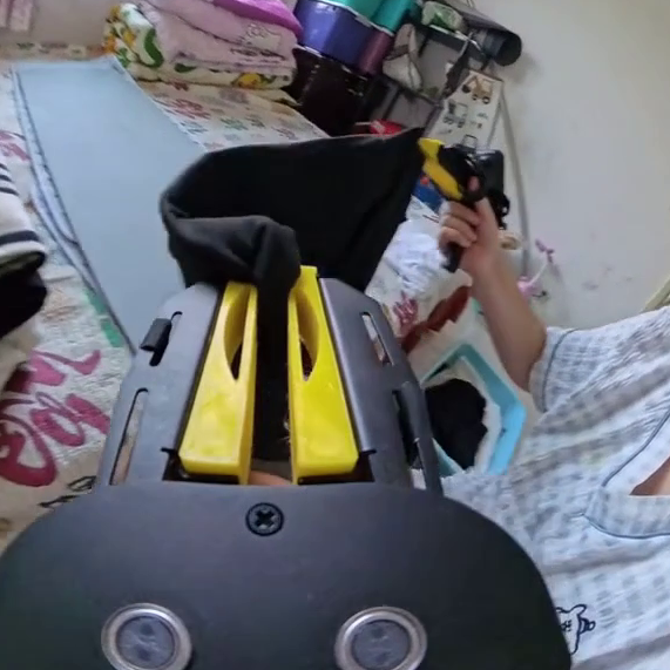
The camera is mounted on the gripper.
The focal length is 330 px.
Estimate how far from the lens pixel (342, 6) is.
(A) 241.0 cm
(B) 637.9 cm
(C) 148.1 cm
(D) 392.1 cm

(C) 148.1 cm

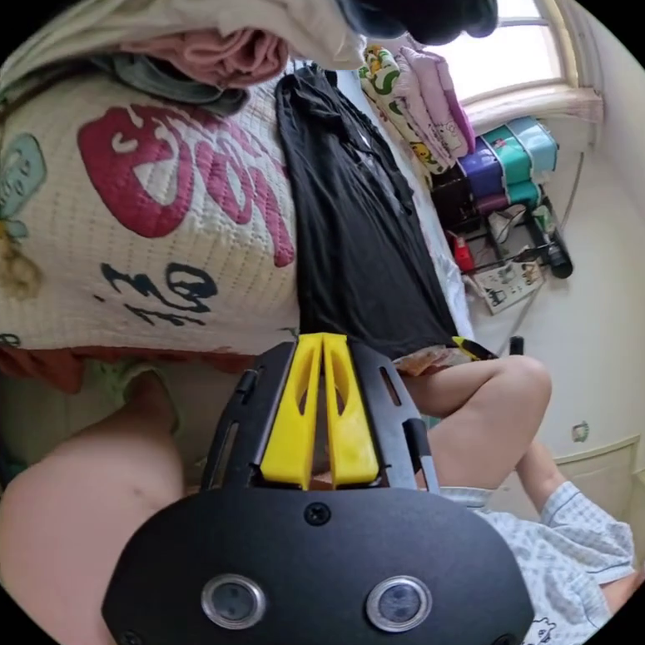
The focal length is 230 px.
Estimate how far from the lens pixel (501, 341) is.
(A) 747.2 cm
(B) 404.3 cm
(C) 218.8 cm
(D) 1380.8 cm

(C) 218.8 cm

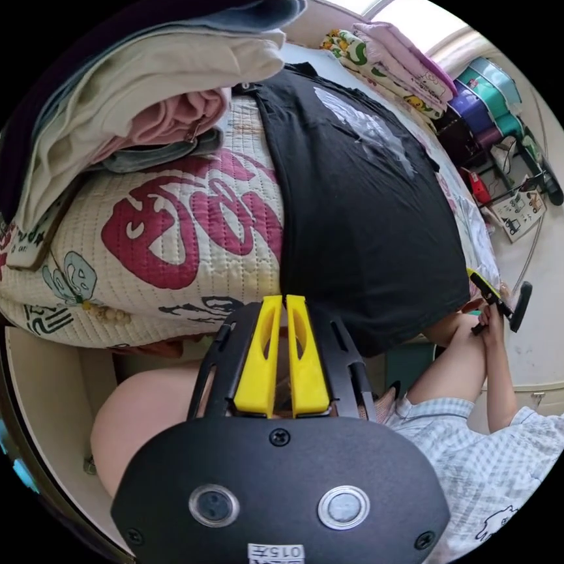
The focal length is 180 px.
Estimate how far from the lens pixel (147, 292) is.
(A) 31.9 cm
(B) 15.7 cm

(B) 15.7 cm

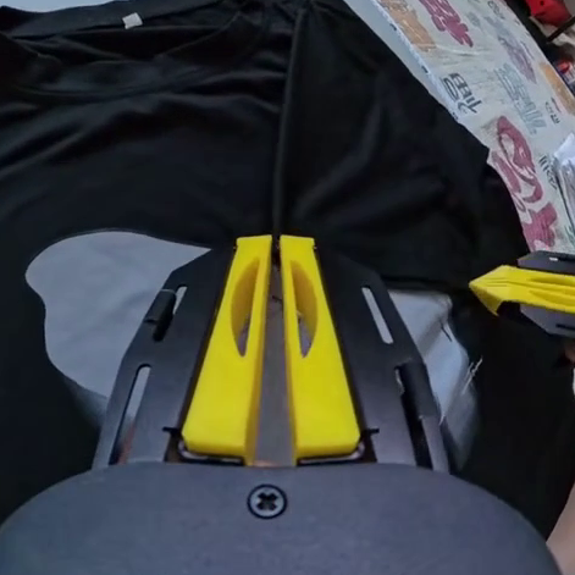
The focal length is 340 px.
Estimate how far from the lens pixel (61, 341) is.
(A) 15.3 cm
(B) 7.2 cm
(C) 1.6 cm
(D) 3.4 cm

(A) 15.3 cm

